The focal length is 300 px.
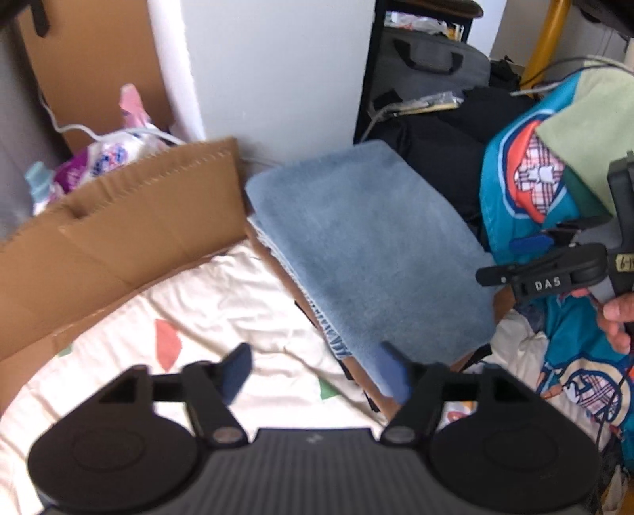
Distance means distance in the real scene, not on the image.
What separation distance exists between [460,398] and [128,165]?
15.60 inches

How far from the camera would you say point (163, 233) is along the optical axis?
0.375 meters

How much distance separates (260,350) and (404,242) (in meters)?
0.239

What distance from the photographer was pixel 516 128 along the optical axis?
284 millimetres

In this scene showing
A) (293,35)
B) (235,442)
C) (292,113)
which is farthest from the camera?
(292,113)

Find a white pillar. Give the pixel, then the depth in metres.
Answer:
(274, 67), 0.288 metres

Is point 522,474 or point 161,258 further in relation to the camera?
point 161,258

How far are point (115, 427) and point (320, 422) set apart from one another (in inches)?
13.31

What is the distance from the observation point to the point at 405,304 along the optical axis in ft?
0.947

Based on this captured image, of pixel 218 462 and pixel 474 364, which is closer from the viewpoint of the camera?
pixel 218 462

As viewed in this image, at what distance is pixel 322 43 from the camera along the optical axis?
285 millimetres

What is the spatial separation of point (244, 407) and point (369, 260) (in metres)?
0.250

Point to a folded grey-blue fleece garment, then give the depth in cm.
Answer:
(369, 246), 32.4 cm

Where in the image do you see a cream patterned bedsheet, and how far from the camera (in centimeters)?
(222,317), 41.7 centimeters

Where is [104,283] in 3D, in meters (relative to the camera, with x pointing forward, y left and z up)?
(0.394, 0.344, -0.004)

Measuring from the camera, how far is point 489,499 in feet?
0.119

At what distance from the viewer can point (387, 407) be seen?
1.038 ft

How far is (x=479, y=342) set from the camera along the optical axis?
274 millimetres

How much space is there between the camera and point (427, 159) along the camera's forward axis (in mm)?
477

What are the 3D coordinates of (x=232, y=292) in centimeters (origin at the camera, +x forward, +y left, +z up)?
(43.3, 12.4, -1.7)
